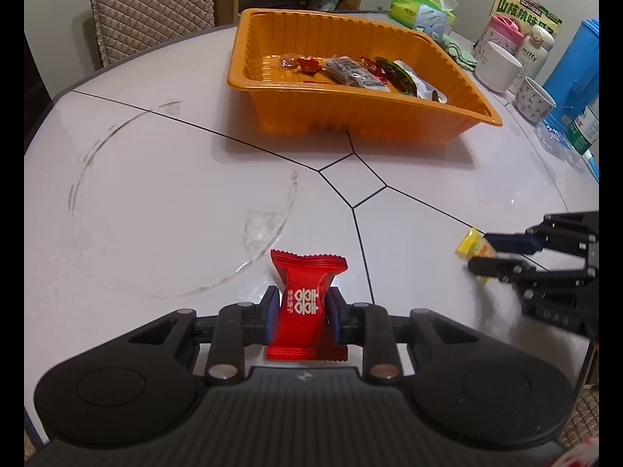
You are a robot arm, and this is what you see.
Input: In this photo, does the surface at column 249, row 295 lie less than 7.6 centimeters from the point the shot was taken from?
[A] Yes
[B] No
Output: [B] No
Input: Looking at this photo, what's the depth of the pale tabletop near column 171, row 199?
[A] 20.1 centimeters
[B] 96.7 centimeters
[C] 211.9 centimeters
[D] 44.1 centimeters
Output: [A] 20.1 centimeters
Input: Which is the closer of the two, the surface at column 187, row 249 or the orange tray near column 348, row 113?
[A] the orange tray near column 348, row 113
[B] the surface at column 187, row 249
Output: [B] the surface at column 187, row 249
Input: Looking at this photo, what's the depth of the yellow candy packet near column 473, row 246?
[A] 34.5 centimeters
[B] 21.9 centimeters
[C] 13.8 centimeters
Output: [B] 21.9 centimeters
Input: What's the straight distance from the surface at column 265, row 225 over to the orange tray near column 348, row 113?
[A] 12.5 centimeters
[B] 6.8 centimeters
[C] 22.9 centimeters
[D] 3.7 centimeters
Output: [A] 12.5 centimeters
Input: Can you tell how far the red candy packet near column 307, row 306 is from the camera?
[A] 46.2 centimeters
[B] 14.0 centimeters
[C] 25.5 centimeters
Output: [B] 14.0 centimeters
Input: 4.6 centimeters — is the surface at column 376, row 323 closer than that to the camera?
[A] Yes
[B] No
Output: [B] No
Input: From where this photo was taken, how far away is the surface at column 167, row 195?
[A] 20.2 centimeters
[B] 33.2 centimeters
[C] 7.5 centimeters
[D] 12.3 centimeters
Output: [A] 20.2 centimeters
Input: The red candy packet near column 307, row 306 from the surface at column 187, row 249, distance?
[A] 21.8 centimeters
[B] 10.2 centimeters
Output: [B] 10.2 centimeters
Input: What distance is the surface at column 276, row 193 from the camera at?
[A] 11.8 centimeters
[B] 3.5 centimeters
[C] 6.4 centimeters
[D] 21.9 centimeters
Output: [D] 21.9 centimeters
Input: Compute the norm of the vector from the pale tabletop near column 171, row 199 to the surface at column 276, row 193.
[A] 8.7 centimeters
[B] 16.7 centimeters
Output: [A] 8.7 centimeters
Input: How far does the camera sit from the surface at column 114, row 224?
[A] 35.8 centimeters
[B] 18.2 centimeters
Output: [B] 18.2 centimeters
